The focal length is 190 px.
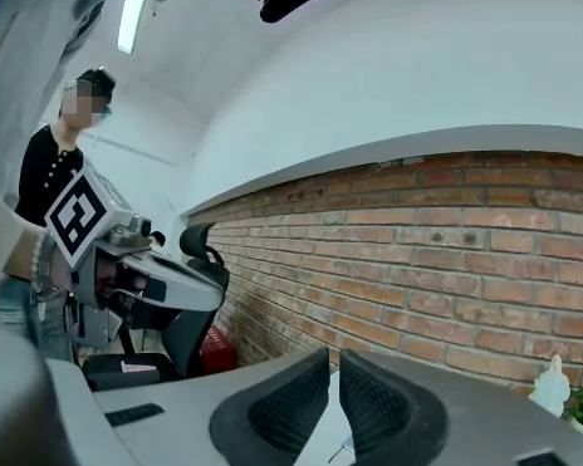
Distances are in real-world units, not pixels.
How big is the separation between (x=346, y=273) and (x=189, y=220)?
2.940 meters

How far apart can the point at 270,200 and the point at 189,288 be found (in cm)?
98.1

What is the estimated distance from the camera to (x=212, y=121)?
3.036 meters

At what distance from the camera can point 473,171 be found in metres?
0.378

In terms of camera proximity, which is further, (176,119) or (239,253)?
(176,119)

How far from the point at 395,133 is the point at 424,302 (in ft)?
1.560

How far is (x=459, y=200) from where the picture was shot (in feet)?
1.300

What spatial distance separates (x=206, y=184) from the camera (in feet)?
6.048

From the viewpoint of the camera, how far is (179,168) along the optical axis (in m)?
3.054

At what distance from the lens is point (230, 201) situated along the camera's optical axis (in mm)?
1634

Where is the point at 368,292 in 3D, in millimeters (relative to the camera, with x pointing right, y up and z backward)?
(239, -185, -536)

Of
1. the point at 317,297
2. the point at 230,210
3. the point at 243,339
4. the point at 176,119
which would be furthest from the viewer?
the point at 176,119

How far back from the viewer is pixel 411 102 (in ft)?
1.387

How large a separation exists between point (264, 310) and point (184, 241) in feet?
1.857

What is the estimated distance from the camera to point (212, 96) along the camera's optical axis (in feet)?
9.390

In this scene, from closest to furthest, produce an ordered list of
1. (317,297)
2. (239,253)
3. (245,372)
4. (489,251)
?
(245,372)
(489,251)
(317,297)
(239,253)

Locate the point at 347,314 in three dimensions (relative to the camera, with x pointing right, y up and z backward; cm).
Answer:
(18.0, -27.3, -57.1)

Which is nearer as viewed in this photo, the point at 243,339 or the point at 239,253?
the point at 243,339

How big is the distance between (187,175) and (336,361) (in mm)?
3549

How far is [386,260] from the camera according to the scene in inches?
20.49

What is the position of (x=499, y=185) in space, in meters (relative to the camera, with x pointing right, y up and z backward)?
(0.542, 0.149, -0.315)

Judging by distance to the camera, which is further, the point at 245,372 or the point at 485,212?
the point at 485,212

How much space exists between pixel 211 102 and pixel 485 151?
3.907 m
